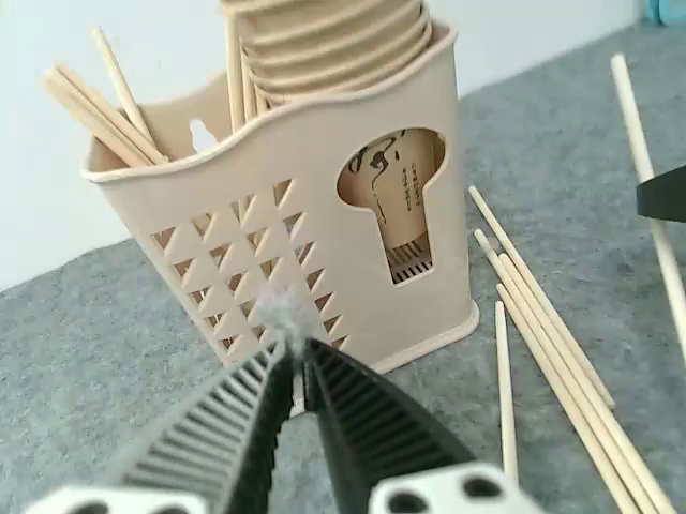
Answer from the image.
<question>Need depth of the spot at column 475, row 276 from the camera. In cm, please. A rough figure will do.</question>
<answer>30</answer>
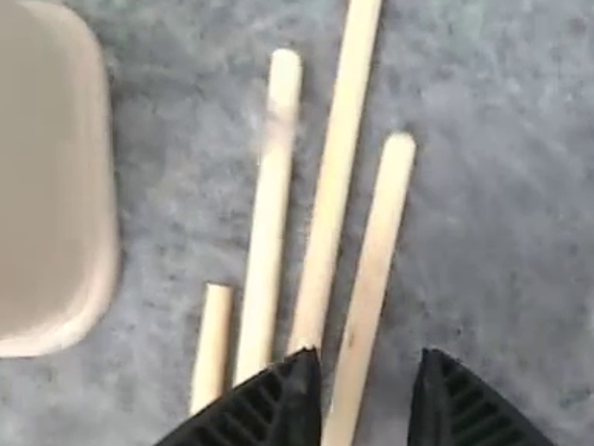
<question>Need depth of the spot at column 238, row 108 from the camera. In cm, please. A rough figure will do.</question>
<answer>14</answer>
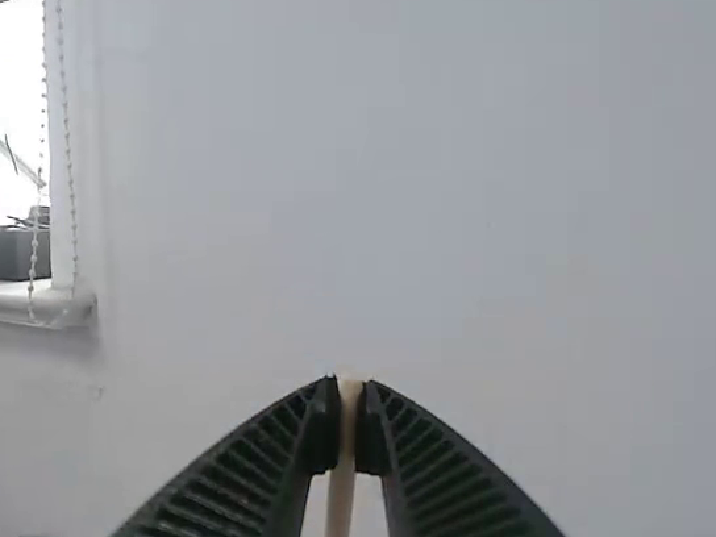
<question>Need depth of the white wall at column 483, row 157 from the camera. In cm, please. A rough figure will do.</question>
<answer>34</answer>
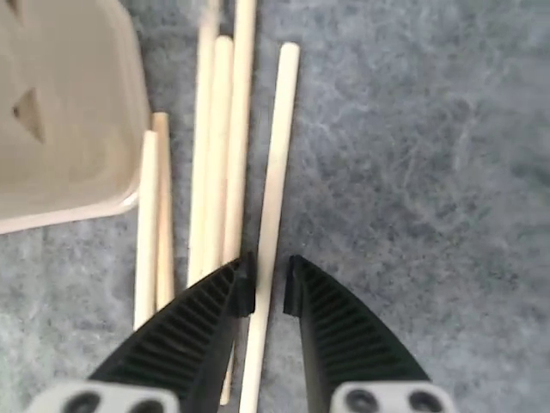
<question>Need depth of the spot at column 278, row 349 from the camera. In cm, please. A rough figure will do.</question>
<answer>13</answer>
